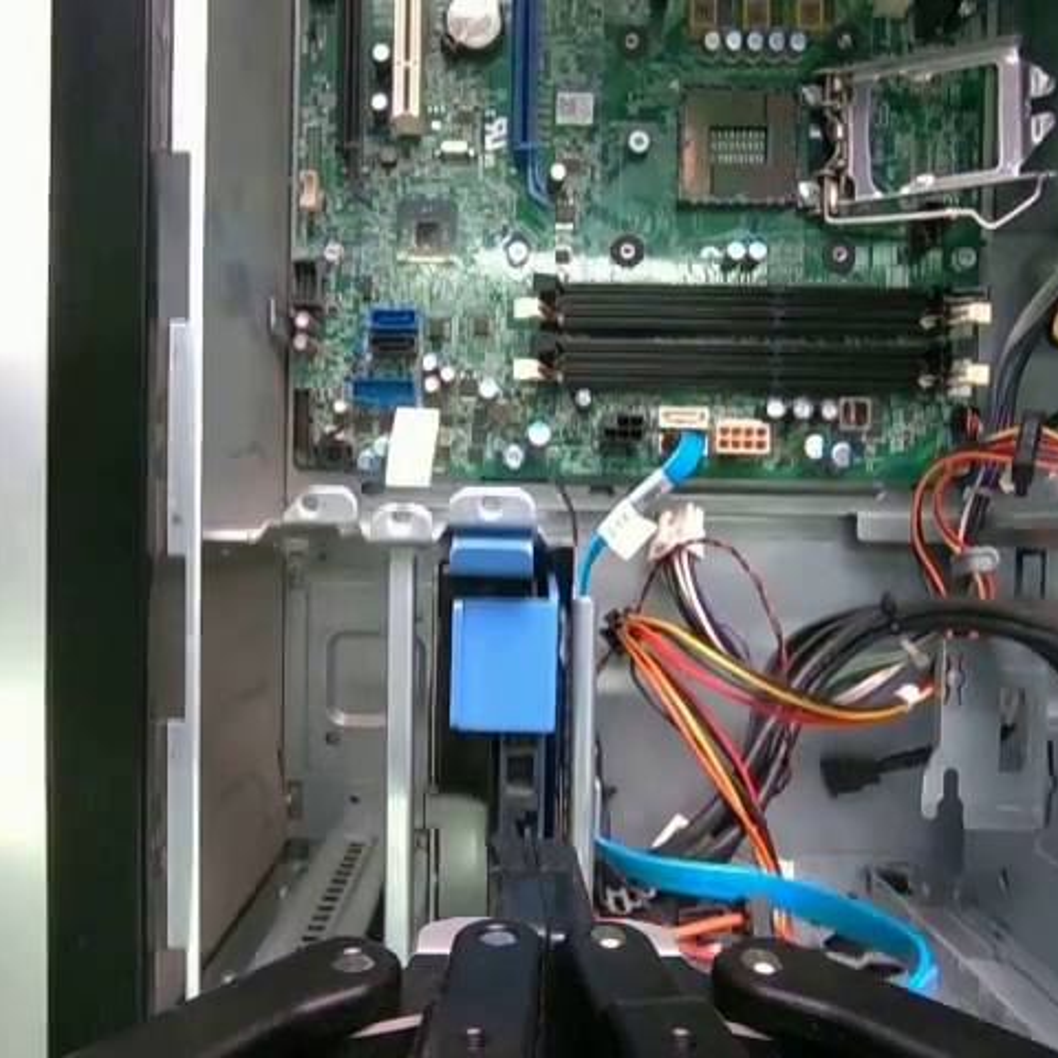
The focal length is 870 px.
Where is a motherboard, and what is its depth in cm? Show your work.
Position in the image: (600, 230)
Edges: (294, 241), (981, 241)
Size in the image = 981 - 294 = 687 px
Physical size ≈ 24.4 cm
Distance from the camera = focal length * physical size / size in the image = 870 * 24.4 / 687 = 30.9 cm
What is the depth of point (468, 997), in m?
0.097
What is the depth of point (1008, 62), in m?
0.282
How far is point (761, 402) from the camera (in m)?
0.307
